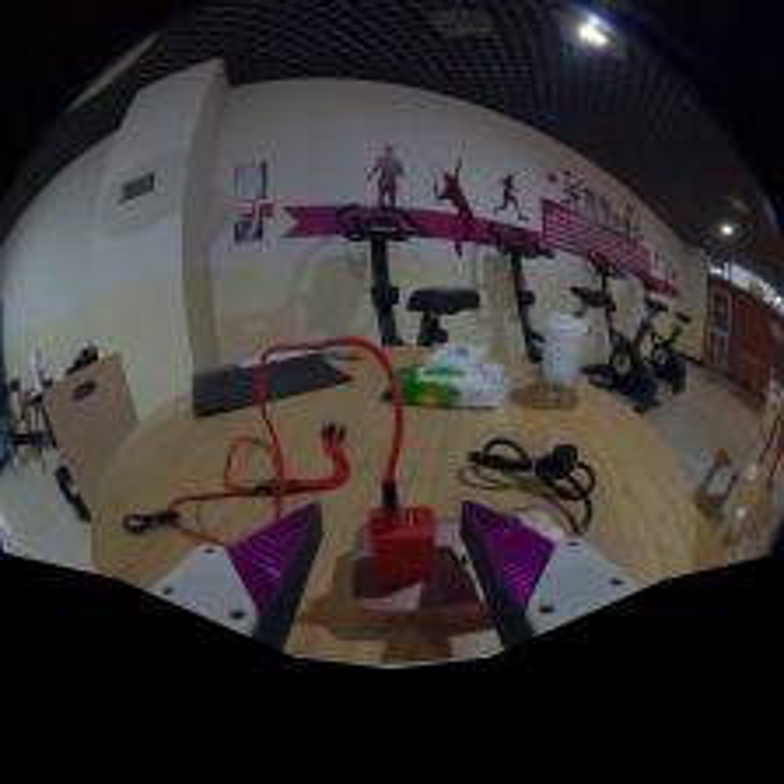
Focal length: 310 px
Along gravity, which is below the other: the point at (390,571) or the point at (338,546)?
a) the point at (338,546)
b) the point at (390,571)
a) the point at (338,546)
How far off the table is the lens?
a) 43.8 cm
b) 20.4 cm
b) 20.4 cm
